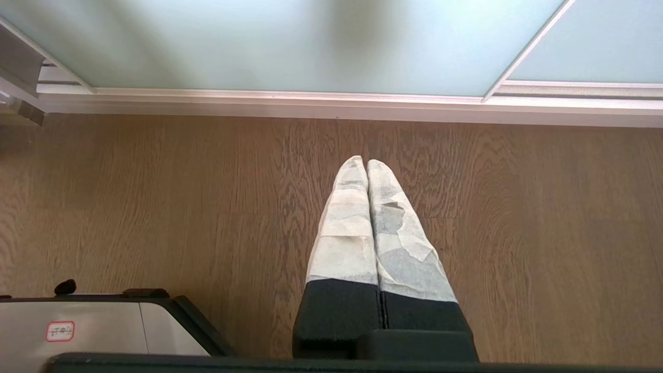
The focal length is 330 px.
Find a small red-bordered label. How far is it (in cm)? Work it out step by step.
Position in the image: (60, 331)
Edge pixels: (46, 331), (74, 331)
Size in the image = 74 - 46 = 28 px
Physical size ~ 3.5 cm
Depth = focal length * physical size / size in the image = 330 * 3.5 / 28 = 41.2 cm
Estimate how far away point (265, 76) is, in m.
0.652
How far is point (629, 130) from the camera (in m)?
0.797
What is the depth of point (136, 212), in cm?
72.3
